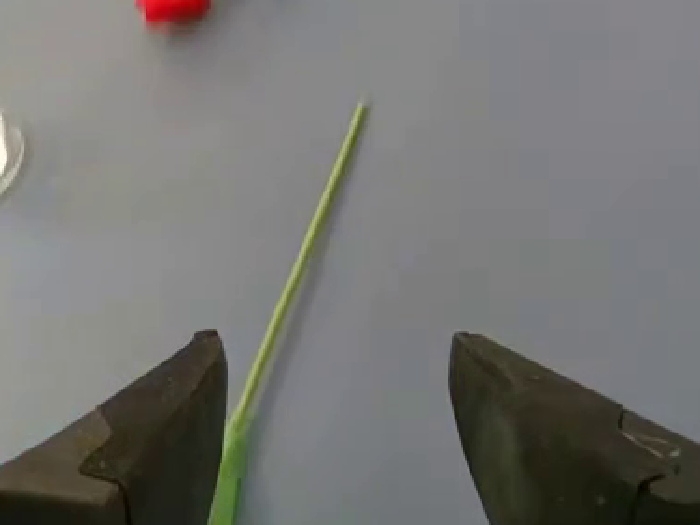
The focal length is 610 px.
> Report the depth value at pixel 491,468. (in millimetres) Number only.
92
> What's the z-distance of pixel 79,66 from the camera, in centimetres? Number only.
37.3
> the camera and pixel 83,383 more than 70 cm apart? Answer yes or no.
no
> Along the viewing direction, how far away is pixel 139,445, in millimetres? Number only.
63
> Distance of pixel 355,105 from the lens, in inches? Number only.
12.6
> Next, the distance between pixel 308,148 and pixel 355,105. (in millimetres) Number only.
34
